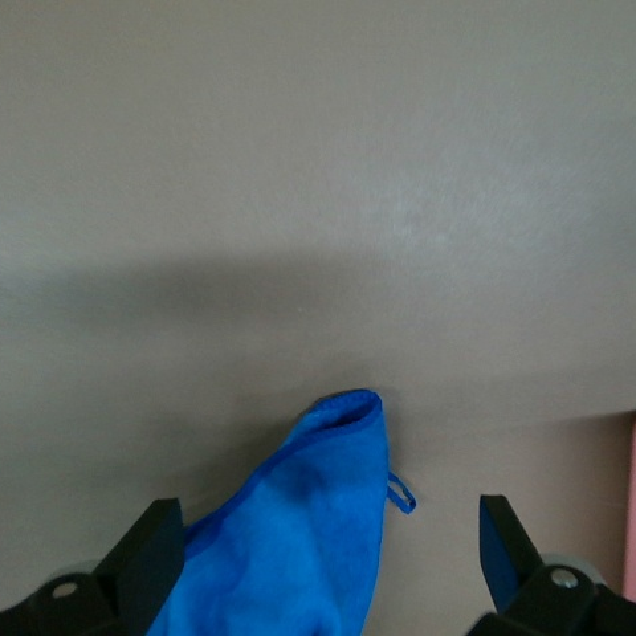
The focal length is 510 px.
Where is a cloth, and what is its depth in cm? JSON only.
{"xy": [284, 562], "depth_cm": 24.1}
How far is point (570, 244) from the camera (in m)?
0.26
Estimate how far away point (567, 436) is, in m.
0.27
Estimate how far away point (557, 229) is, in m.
0.26
